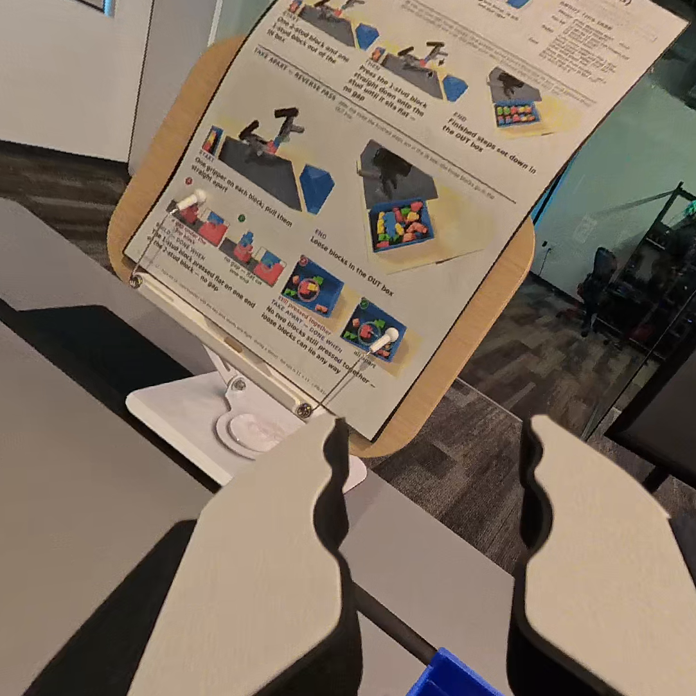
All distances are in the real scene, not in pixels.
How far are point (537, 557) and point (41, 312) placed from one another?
2.251ft

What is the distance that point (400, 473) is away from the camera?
1900mm

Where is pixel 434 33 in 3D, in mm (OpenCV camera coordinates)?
(78, -241, 464)

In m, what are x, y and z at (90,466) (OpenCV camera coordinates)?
(-0.211, 0.110, 0.477)

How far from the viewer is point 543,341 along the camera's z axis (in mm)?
4533

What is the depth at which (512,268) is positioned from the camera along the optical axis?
38.7cm

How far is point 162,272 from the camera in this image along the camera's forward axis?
0.502 m

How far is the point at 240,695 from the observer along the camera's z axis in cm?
6.0

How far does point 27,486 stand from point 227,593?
1.416ft

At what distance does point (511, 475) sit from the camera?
218.8 centimetres

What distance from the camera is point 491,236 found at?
15.54 inches

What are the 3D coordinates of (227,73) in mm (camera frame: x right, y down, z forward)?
(-88, -216, 508)

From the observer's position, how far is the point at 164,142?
528 mm

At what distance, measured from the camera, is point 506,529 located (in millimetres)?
1808
